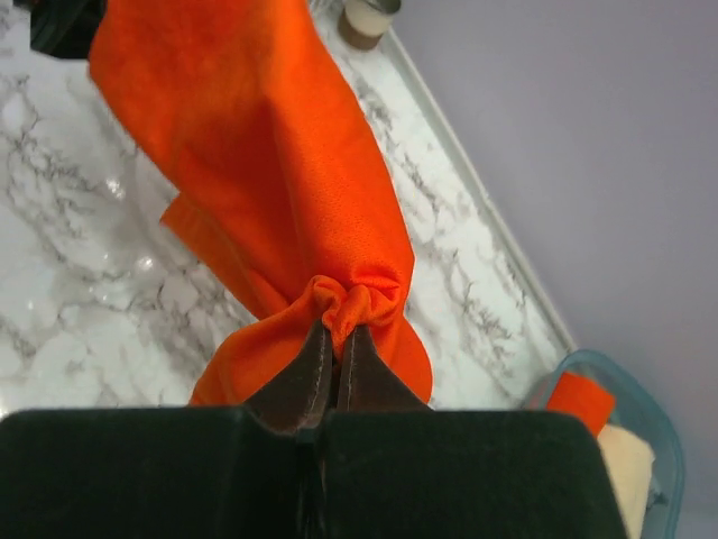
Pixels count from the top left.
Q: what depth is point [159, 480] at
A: 1.2 inches from the camera.
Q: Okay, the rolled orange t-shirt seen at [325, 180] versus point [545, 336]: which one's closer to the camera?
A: The rolled orange t-shirt seen at [325, 180] is closest.
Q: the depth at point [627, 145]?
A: It's 20.2 inches away.
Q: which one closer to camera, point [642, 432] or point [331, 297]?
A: Pretty sure it's point [331, 297].
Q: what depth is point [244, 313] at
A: 19.7 inches from the camera.
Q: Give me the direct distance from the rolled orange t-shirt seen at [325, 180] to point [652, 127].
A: Straight line: 19.2 inches.
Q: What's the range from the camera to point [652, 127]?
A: Maybe 19.1 inches.
